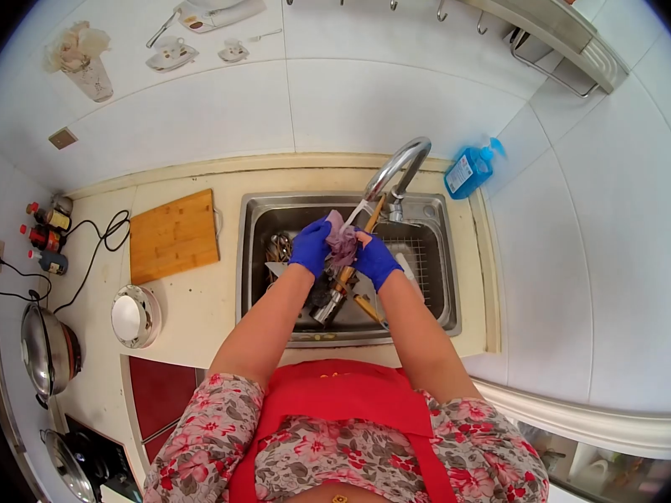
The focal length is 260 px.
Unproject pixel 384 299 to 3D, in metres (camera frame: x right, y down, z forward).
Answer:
(0.087, 0.086, 0.452)

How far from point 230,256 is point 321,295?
0.939 feet

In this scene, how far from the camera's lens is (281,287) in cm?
40.2

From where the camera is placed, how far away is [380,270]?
1.539 feet

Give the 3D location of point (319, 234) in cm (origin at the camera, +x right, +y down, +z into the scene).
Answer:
(-2.9, -3.1, 48.6)

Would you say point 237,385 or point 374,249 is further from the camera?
point 374,249

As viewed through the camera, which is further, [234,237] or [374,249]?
[234,237]

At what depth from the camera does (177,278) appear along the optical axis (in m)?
0.638

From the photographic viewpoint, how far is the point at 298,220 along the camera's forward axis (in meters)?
0.811

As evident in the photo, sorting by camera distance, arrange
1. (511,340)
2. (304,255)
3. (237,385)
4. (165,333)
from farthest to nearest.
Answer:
(165,333), (511,340), (304,255), (237,385)

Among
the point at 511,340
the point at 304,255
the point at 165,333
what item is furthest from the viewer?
the point at 165,333

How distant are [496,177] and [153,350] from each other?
3.775 feet

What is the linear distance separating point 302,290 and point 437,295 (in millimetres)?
467

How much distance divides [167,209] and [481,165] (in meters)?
0.945

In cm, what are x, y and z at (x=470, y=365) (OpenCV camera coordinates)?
(40.8, 34.8, 65.3)

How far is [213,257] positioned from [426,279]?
25.03 inches

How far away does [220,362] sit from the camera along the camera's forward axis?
31.0 cm

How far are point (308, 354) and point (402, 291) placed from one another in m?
0.314

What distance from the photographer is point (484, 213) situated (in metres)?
0.699

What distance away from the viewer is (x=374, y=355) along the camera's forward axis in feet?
1.936

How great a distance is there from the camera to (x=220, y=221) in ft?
2.257

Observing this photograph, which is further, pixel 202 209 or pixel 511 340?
pixel 202 209

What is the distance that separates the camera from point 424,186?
2.494 ft
